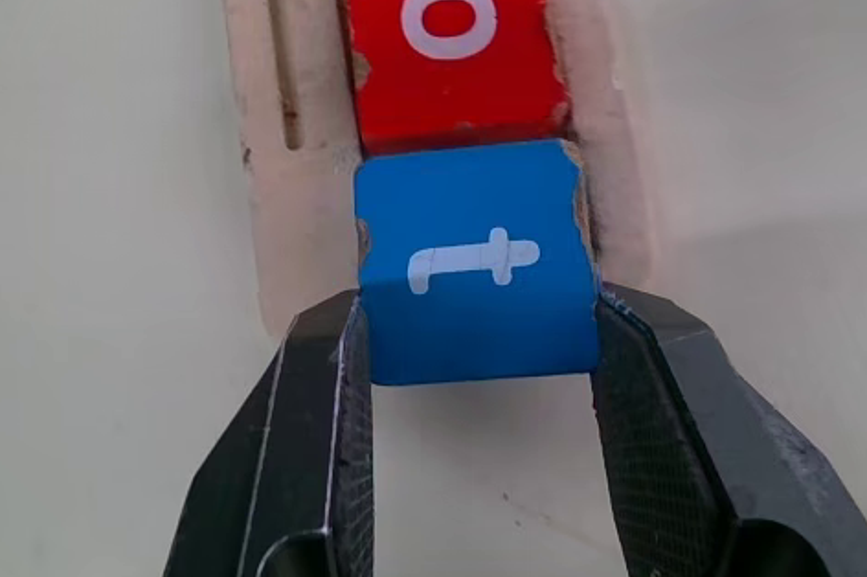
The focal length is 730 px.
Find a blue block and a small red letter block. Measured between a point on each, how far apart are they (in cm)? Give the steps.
Blue block: at (476, 254), depth: about 9.3 cm
Small red letter block: at (450, 46), depth: about 10.9 cm
Difference across the image: about 3.2 cm
Depth difference = 10.9 - 9.3 = 1.6 cm
Total distance = sqrt(difference across the image^2 + depth difference^2) = sqrt(3.2^2 + 1.6^2) = 3.6 cm
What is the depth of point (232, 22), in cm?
11.7
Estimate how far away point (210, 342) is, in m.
0.110
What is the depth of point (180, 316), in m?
0.111
